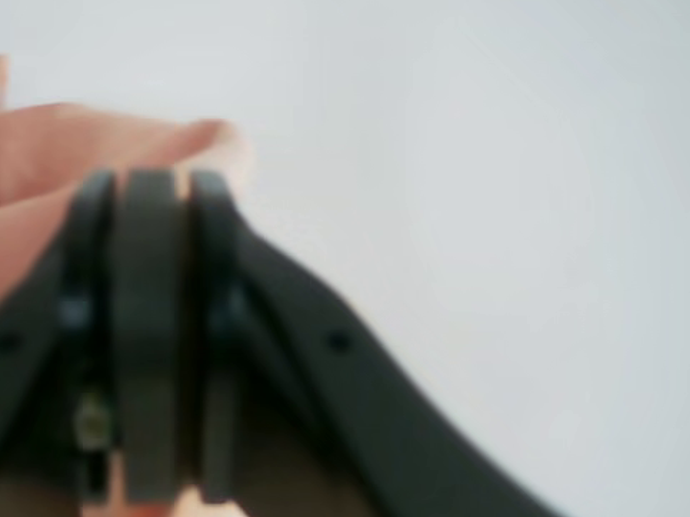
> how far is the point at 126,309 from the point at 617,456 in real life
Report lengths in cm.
Approximately 27.3 cm.
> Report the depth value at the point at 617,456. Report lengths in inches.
About 12.6 in.
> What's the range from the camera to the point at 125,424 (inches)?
That's 3.6 in.
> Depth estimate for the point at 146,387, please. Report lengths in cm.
Somewhere near 9.0 cm.
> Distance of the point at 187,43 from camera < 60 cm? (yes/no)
yes
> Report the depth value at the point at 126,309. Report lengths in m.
It's roughly 0.088 m from the lens.
